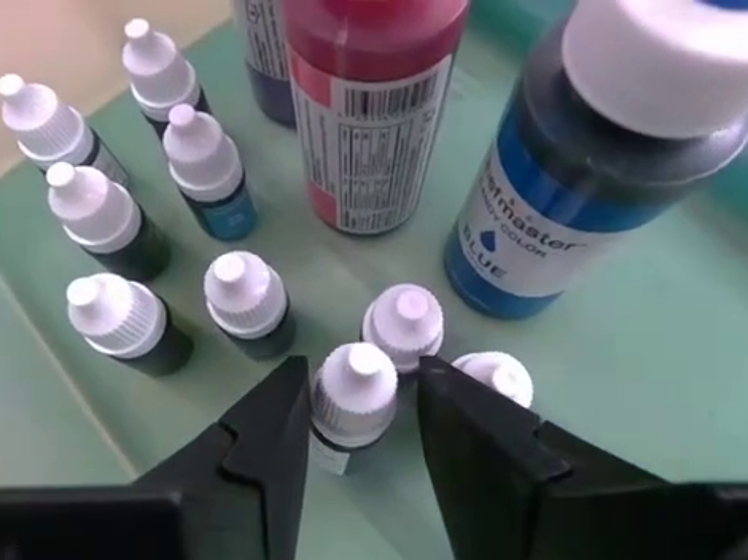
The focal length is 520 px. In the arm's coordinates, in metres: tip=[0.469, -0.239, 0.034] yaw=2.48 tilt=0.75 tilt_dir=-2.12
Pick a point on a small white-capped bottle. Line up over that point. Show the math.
Small white-capped bottle: at (352, 387)
Going straight down, the gripper lands at: (369, 376)
Offset right in the picture ≈ -0.004 m
Offset up in the picture ≈ -0.005 m
Picture right, in the arm's axes = (cos(yaw), sin(yaw)) = (cos(2.48), sin(2.48)) = (-0.789, 0.614)
Picture up, in the arm's axes = (-sin(yaw), cos(yaw)) = (-0.614, -0.789)
Move = offset right × picture right + offset up × picture up = -0.004 × (-0.789, 0.614) + (-0.005) × (-0.614, -0.789) = (0.006, 0.001) m
New position = tip + move = (0.469, -0.239) + (0.006, 0.001) = (0.475, -0.238) m
Distance to move = √(0.006² + 0.001²) = 0.006 m
Lined up already (within 0.02 m)? 0.006 < 0.02, so yes
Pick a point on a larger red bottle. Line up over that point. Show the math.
Larger red bottle: at (368, 96)
Going straight down, the gripper lands at: (369, 376)
Offset right in the picture ≈ 0.002 m
Offset up in the picture ≈ 0.048 m
Picture right, in the arm's axes = (cos(yaw), sin(yaw)) = (cos(2.48), sin(2.48)) = (-0.789, 0.614)
Picture up, in the arm's axes = (-sin(yaw), cos(yaw)) = (-0.614, -0.789)
Move = offset right × picture right + offset up × picture up = 0.002 × (-0.789, 0.614) + 0.048 × (-0.614, -0.789) = (-0.031, -0.037) m
New position = tip + move = (0.469, -0.239) + (-0.031, -0.037) = (0.438, -0.276) m
Distance to move = √((-0.031)² + (-0.037)²) = 0.048 m
Lined up already (within 0.02 m)? 0.048 ≥ 0.02, so no
